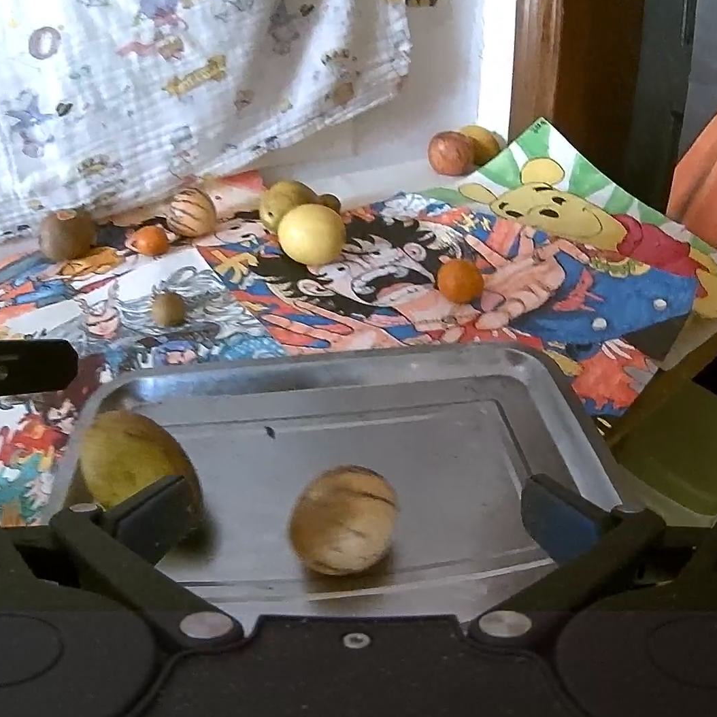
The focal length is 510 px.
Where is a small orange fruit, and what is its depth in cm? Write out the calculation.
Position in the image: (458, 281)
Edge pixels: (443, 264), (477, 298)
Apparent span = √((477 − 443)² + (298 − 264)²) = 48 px
Real span ≈ 3.8 cm
Depth = focal length × real span ÷ apparent span = 510 × 3.8 ÷ 48 = 40.4 cm
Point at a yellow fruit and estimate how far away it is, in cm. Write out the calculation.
Position in the image: (311, 232)
Edge pixels: (277, 234), (345, 234)
Apparent span = 345 − 277 = 68 px
Real span ≈ 6.1 cm
Depth = focal length × real span ÷ apparent span = 510 × 6.1 ÷ 68 = 45.8 cm
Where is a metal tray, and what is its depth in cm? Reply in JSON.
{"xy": [454, 422], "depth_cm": 29.8}
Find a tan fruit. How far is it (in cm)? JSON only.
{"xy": [341, 524], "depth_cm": 19.8}
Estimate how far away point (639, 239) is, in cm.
50.4
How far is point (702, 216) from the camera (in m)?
0.651
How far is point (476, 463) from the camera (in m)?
0.271
